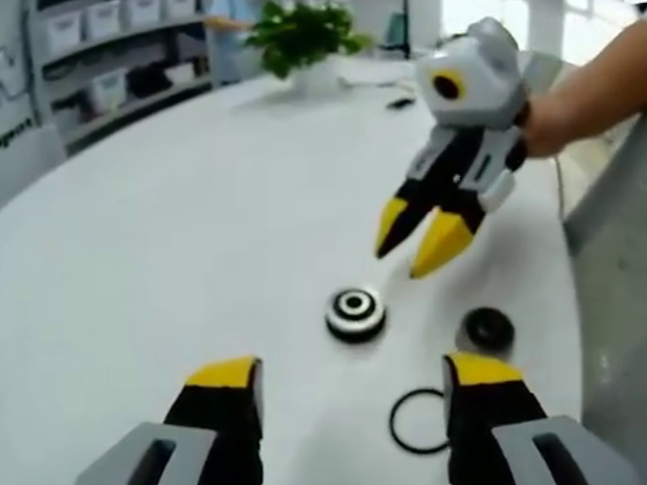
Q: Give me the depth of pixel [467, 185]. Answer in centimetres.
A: 18.8 centimetres
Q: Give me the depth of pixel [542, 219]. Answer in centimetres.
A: 28.8 centimetres
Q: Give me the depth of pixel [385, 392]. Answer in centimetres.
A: 17.1 centimetres
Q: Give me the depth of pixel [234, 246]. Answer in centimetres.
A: 29.8 centimetres
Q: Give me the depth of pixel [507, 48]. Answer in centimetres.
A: 14.6 centimetres
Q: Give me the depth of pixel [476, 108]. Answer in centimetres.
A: 18.2 centimetres
